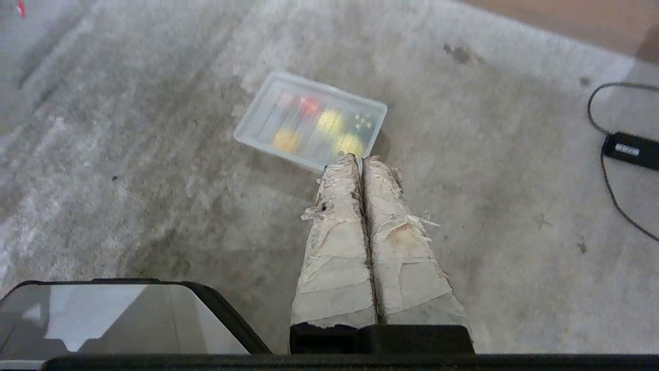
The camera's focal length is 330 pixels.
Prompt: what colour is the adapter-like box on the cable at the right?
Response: It's black.

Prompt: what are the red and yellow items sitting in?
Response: They're in a translucent plastic container on the floor.

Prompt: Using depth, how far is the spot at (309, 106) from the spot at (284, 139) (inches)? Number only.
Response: 4

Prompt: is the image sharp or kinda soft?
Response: It's a bit soft and blurry, especially around the container's contents.

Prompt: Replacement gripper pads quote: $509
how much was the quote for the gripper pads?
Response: The quote was $509.

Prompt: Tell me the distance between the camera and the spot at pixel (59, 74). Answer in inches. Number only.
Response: 34

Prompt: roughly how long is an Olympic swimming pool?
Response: An Olympic pool is 50 metres long.

